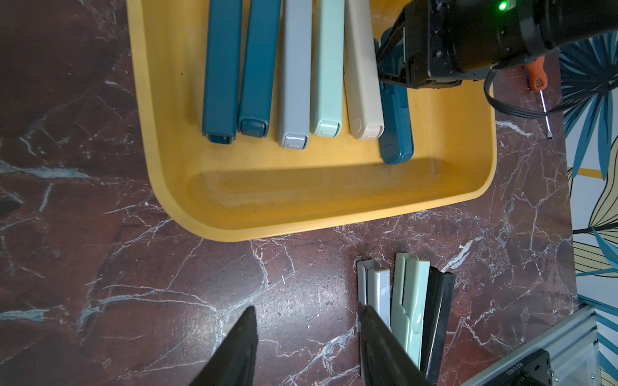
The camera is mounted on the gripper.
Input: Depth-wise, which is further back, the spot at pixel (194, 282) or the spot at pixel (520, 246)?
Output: The spot at pixel (520, 246).
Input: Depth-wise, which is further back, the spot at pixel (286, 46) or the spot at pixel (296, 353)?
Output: The spot at pixel (296, 353).
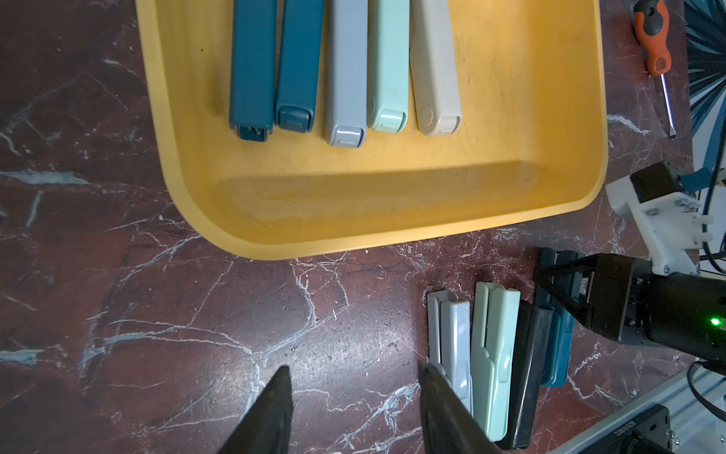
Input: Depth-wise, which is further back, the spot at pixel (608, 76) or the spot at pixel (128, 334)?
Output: The spot at pixel (608, 76).
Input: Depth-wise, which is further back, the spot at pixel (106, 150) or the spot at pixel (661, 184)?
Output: The spot at pixel (661, 184).
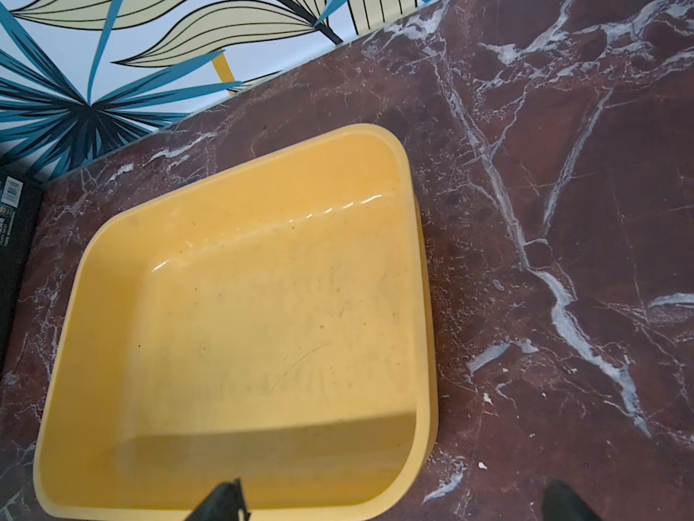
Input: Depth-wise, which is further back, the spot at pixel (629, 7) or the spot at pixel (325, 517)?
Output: The spot at pixel (629, 7).
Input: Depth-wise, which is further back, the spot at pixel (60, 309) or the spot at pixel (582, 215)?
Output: The spot at pixel (60, 309).
